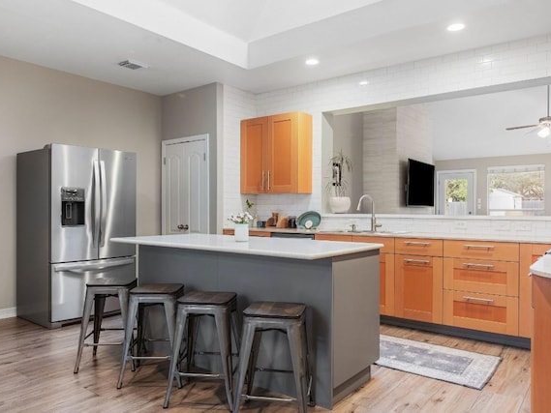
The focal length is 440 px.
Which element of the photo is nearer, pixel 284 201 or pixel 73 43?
pixel 73 43

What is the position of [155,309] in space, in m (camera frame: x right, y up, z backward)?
(-0.92, -0.79, -3.38)

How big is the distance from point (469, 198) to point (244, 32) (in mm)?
7515

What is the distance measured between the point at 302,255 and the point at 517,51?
3042 millimetres

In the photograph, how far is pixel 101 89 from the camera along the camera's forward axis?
5336mm

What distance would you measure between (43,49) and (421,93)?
12.4 feet

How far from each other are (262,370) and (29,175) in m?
3.32

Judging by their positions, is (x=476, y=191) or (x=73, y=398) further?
(x=476, y=191)

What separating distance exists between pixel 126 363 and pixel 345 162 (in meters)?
4.18

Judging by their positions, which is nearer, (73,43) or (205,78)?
(73,43)

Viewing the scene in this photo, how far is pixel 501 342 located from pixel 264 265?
2.26 meters

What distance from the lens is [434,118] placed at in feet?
29.5

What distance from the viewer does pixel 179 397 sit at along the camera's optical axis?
2679 mm

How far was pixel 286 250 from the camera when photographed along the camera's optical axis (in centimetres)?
256

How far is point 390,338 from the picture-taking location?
12.6 feet

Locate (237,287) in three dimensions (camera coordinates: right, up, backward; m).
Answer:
(-0.25, -0.55, -2.95)

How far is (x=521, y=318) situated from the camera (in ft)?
11.4

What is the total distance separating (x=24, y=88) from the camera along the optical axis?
15.4 ft

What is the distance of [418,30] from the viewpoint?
3.69 m

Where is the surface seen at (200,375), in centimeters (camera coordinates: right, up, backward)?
(-44, -101, -262)

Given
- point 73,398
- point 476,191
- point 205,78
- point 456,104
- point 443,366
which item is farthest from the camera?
point 476,191

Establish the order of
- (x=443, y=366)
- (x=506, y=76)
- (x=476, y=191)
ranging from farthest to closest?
(x=476, y=191), (x=506, y=76), (x=443, y=366)

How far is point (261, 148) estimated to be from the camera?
17.9 ft
